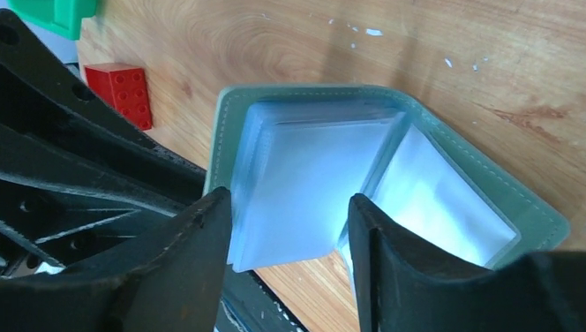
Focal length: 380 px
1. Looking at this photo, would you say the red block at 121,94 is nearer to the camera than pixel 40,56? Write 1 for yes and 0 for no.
0
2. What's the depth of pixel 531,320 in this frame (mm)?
32 millimeters from the camera.
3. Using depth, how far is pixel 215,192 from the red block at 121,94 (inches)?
I'd say 11.2 inches.
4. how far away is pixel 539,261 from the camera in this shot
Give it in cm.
I'd say 3.3 centimeters.
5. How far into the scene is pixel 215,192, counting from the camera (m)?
It's about 0.138 meters away.
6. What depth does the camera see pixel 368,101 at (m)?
Somewhere near 0.152 meters.
